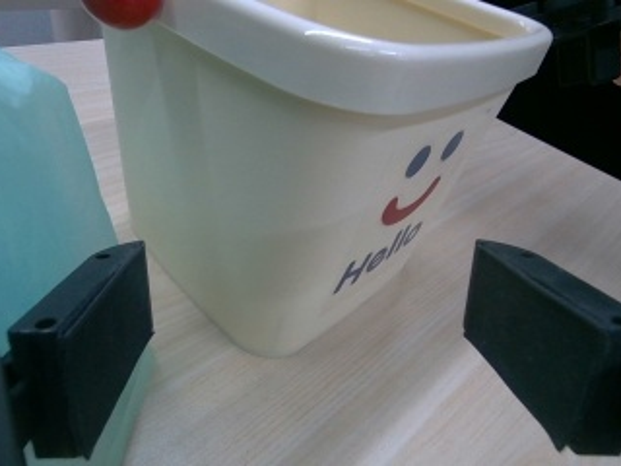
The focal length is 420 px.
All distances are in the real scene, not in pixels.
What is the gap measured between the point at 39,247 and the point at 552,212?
388 mm

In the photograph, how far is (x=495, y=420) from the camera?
21.3cm

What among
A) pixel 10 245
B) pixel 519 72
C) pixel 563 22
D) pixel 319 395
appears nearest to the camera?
pixel 10 245

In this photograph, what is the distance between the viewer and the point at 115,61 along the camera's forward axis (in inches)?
6.87

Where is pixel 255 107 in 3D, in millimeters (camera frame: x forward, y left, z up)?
(128, 17, 38)

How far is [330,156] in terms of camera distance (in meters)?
0.128

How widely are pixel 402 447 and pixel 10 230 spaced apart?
0.177 meters

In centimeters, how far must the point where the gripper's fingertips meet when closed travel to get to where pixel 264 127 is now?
4.6

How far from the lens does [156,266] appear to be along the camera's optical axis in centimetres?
23.4

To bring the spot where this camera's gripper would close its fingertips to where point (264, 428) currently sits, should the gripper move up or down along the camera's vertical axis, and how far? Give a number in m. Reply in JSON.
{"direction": "down", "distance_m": 0.078}

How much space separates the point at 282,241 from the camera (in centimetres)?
15.5

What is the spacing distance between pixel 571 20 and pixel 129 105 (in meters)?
0.240

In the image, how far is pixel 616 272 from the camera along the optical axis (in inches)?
13.05

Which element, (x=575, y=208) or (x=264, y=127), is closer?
(x=264, y=127)

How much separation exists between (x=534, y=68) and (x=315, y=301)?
0.135m

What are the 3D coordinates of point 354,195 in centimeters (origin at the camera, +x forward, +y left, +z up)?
(14.5, -1.4, 1.3)

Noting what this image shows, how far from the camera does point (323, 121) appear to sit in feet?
0.391

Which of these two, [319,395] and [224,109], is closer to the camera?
[224,109]

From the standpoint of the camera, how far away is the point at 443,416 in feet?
0.681

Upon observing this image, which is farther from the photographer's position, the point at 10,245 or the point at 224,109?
the point at 224,109

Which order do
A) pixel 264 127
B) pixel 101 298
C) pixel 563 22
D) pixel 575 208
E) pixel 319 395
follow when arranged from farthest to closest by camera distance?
pixel 575 208 → pixel 563 22 → pixel 319 395 → pixel 264 127 → pixel 101 298

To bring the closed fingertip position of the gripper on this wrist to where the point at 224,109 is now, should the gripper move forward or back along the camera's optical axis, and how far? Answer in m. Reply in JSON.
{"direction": "forward", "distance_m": 0.023}

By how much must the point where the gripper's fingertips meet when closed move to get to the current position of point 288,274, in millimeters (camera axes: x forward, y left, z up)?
(52, 9, -9)

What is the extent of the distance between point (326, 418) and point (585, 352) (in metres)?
0.145

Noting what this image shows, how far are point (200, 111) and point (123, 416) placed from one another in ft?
0.407

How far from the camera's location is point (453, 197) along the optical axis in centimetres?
35.9

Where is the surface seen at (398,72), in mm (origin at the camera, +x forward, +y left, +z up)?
(111, -23, 41)
